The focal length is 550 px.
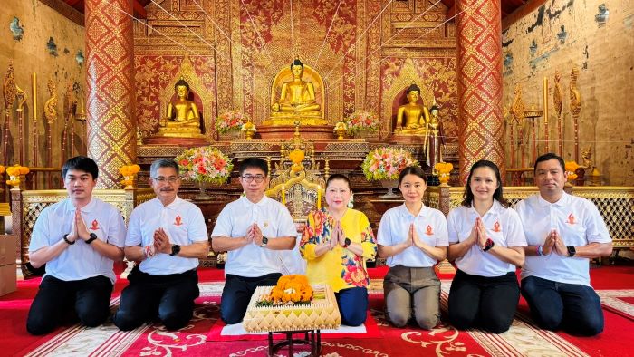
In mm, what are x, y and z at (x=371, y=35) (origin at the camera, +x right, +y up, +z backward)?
(1117, 2908, -11234)

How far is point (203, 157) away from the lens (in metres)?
6.63

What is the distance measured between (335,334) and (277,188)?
2259 mm

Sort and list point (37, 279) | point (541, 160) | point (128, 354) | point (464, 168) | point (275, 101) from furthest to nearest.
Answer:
point (275, 101) > point (464, 168) > point (37, 279) > point (541, 160) > point (128, 354)

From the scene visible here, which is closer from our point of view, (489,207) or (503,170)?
(489,207)

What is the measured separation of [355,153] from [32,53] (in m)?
5.26

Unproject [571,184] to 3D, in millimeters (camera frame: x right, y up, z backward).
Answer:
(2906, -67, -6305)

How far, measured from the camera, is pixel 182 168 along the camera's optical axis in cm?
679

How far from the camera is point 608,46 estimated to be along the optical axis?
762 cm

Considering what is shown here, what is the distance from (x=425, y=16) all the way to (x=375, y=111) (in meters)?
2.30

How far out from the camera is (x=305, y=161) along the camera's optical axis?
7.79 metres

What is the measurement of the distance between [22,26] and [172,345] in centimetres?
697

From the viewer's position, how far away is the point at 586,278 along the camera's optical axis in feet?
12.1

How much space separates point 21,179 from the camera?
6.09 meters

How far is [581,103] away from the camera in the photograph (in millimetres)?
8156

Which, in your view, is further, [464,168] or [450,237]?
[464,168]

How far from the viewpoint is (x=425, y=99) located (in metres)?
11.3

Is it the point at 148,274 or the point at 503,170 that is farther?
the point at 503,170

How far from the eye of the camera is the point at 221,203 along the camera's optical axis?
6543 millimetres

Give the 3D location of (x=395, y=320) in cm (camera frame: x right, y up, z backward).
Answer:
(51, -93, -360)

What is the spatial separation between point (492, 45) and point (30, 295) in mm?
5784

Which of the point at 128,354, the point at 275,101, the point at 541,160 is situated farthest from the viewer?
the point at 275,101

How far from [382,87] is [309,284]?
865 cm
